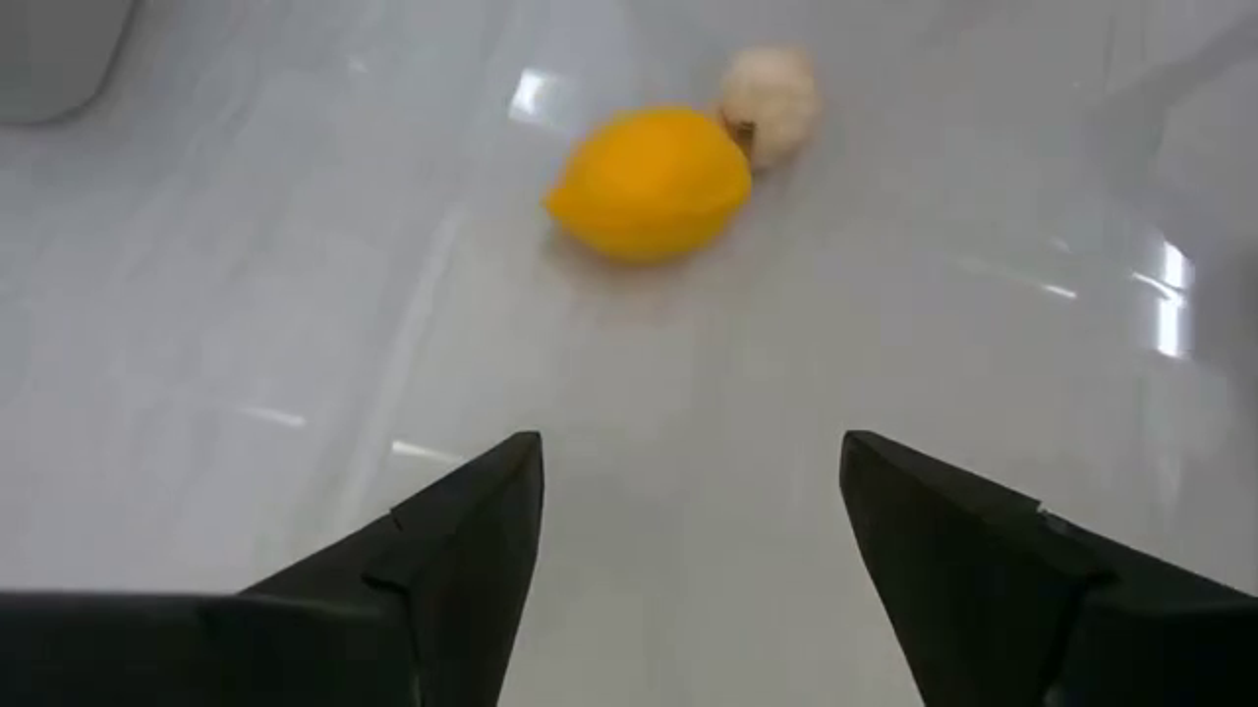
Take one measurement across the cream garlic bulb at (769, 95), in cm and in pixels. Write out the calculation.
Actual span ≈ 4.0 cm
Opposite edges: (742, 52), (801, 145)
Apparent span = sqrt((801 - 742)^2 + (145 - 52)^2) = 110 px
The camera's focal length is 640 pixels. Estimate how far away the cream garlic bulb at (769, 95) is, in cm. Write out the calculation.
Depth = focal length * actual span / apparent span = 640 * 4.0 / 110 = 23.3 cm
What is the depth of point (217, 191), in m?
0.220
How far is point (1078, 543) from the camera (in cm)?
6.7
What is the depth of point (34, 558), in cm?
19.1
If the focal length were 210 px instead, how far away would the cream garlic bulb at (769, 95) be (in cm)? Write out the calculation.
Depth = focal length * actual span / apparent span = 210 * 4.0 / 110 = 7.6 cm
